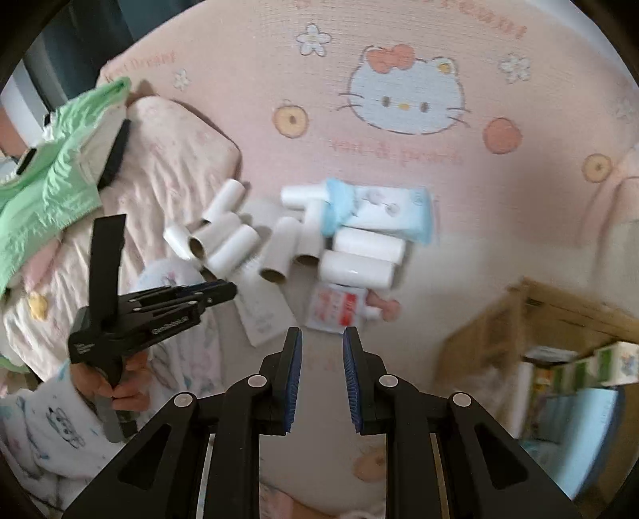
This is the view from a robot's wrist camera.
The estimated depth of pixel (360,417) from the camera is 6.7 centimetres.
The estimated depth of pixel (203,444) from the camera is 5.9 centimetres.
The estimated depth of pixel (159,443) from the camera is 4.8 centimetres.
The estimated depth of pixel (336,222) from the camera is 40.2 centimetres.
